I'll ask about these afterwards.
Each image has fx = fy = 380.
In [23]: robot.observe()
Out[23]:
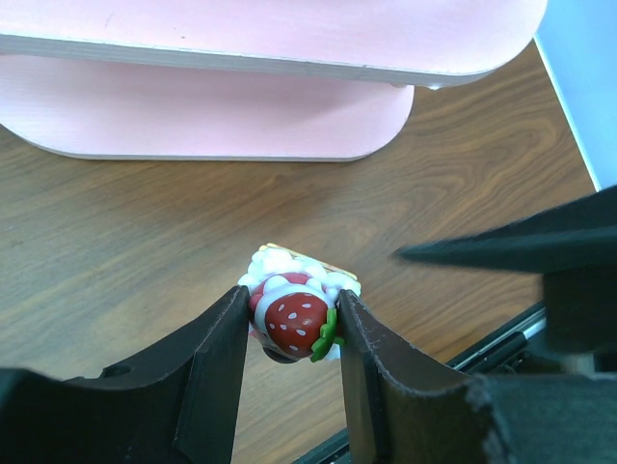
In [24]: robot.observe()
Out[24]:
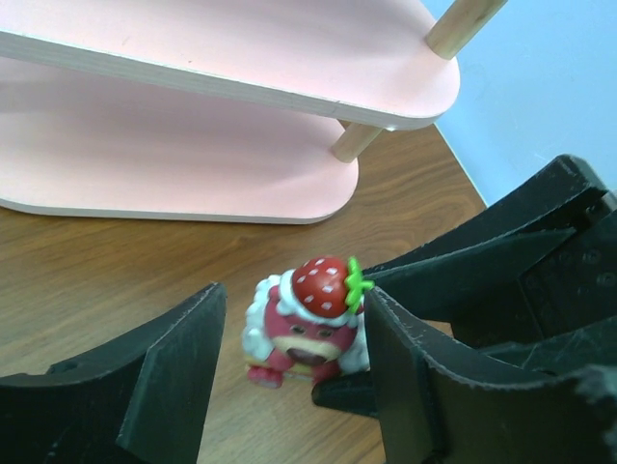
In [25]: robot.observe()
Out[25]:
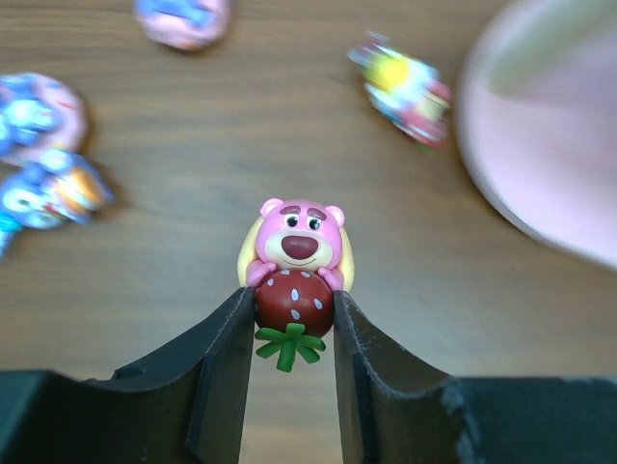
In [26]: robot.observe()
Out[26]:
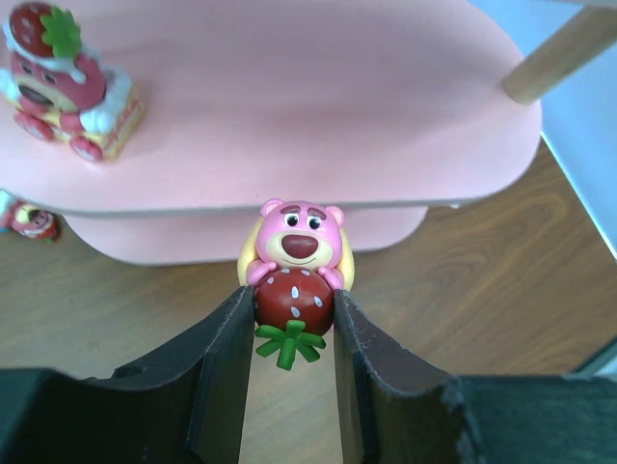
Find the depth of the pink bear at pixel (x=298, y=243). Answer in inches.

5.8 in

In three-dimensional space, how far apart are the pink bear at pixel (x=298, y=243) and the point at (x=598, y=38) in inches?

9.0 in

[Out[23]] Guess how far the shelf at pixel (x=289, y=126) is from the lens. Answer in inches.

13.9 in

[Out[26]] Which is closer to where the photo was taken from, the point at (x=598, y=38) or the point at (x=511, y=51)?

the point at (x=598, y=38)

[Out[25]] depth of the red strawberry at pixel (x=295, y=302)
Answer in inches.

5.2 in

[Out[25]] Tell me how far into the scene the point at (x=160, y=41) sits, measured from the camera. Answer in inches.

9.9 in

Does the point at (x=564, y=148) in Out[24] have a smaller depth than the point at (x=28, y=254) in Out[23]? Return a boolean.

false

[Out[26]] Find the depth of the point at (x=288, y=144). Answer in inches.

9.1 in

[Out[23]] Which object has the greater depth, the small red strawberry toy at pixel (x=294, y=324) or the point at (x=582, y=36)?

the point at (x=582, y=36)

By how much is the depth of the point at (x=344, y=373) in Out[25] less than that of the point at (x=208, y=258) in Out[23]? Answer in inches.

10.0 in

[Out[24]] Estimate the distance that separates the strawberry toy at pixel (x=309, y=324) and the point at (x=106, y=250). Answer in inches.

10.4 in

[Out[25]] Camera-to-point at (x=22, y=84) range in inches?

9.0 in

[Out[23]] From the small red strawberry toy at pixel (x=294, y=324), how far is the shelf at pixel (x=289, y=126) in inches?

10.5 in

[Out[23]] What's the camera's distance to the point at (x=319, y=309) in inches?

4.9 in

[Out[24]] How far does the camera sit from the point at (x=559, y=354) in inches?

4.5 in

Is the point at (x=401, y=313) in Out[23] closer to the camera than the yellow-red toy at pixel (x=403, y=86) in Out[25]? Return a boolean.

false

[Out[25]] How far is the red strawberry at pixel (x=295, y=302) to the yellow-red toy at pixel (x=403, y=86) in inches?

6.5 in

